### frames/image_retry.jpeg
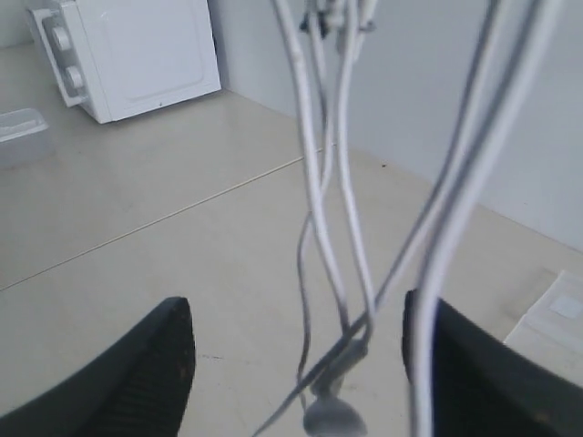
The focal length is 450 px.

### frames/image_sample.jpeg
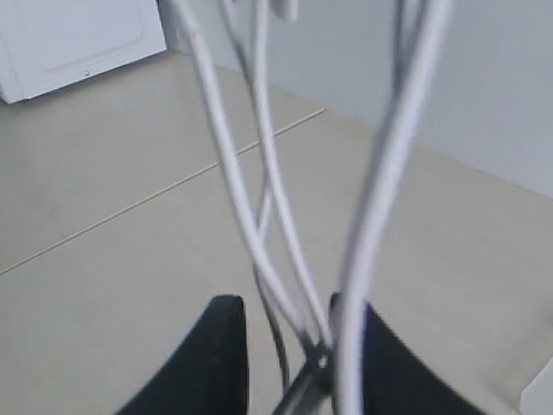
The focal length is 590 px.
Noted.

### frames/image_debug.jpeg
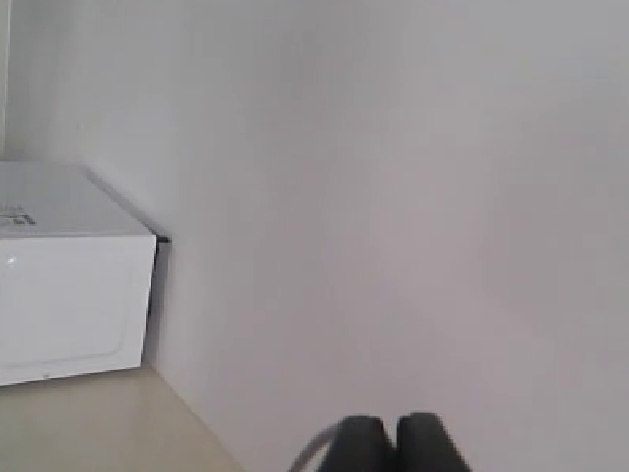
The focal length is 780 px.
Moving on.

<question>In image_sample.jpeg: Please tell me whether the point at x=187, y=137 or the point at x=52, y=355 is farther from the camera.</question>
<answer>the point at x=187, y=137</answer>
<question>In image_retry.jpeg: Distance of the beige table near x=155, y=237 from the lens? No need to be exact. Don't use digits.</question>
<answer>six hundred forty-two millimetres</answer>
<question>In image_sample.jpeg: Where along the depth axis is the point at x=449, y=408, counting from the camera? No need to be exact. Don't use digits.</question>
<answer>seventy-seven millimetres</answer>
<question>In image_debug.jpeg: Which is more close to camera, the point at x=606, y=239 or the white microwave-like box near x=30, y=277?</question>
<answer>the point at x=606, y=239</answer>
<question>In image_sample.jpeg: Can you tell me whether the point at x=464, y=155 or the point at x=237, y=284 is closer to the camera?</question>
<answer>the point at x=237, y=284</answer>
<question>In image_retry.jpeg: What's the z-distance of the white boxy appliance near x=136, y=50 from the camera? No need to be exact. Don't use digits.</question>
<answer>nine hundred twenty-eight millimetres</answer>
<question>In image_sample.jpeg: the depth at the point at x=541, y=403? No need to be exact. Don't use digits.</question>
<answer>four hundred forty-four millimetres</answer>
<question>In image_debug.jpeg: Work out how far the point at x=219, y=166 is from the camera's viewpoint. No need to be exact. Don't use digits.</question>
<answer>one thousand one hundred sixty-seven millimetres</answer>
